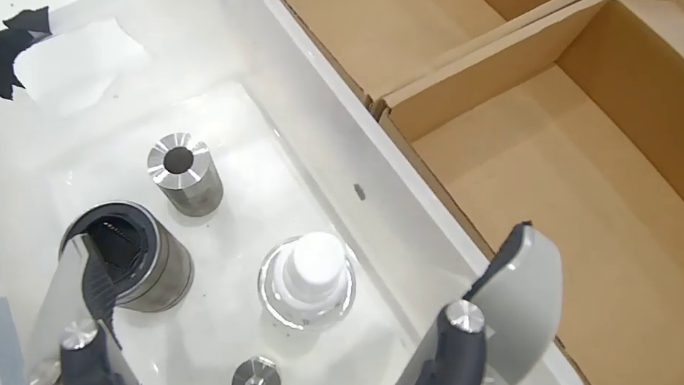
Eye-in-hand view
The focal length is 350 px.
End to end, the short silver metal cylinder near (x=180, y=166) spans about 2.2 in.
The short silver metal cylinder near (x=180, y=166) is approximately 1.4 in in width.
